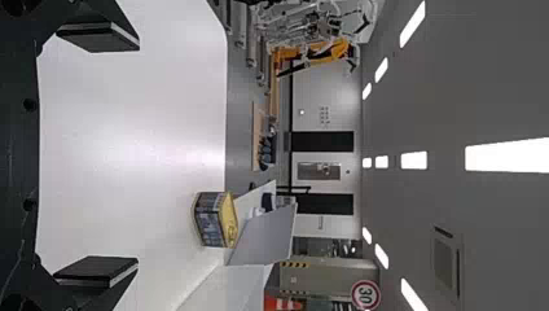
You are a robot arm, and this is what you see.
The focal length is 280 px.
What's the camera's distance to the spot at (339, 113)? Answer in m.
8.62
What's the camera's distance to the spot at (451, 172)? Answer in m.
3.58
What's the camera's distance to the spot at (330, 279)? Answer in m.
6.29
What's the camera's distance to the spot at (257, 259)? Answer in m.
0.91
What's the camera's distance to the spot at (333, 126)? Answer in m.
8.63
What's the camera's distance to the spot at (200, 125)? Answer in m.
0.46
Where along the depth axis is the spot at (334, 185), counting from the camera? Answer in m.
8.51
